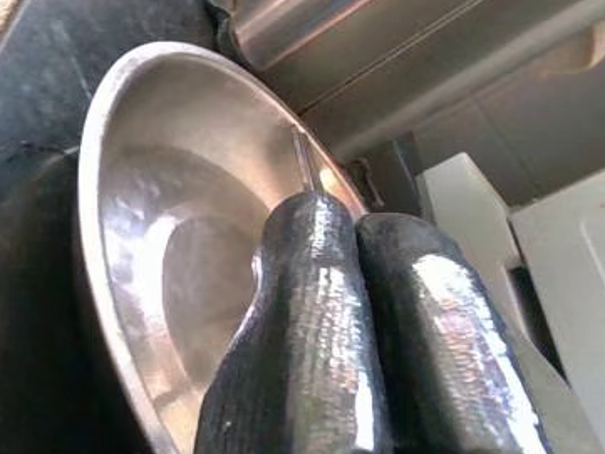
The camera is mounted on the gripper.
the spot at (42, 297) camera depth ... 7.0 inches
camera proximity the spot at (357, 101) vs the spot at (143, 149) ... the spot at (143, 149)
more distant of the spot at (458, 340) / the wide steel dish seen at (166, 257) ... the wide steel dish seen at (166, 257)
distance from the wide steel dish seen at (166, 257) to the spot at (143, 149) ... 1.5 inches
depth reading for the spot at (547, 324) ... 19.8 inches
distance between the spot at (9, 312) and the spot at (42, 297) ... 0.5 inches
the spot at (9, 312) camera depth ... 6.5 inches
